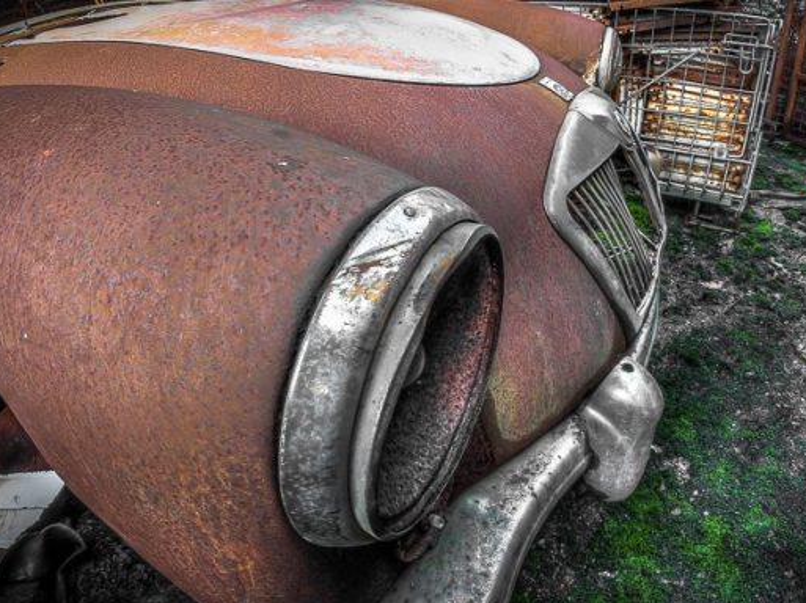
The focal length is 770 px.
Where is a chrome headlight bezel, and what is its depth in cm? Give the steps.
Pixel: (384, 369)
Opposite edges: (324, 545), (443, 190)
Size in the image = sqrt((443 - 324)**2 + (545 - 190)**2) = 374 px
Physical size ~ 21.7 cm
Depth = focal length * physical size / size in the image = 770 * 21.7 / 374 = 44.7 cm
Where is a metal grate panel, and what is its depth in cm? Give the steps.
Pixel: (616, 231)
Opposite edges: (589, 176), (646, 296)
Size in the image = sqrt((646 - 589)**2 + (296 - 176)**2) = 133 px
Physical size ~ 13.4 cm
Depth = focal length * physical size / size in the image = 770 * 13.4 / 133 = 77.6 cm
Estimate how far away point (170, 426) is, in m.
0.46
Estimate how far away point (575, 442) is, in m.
0.67
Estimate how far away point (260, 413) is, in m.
0.45
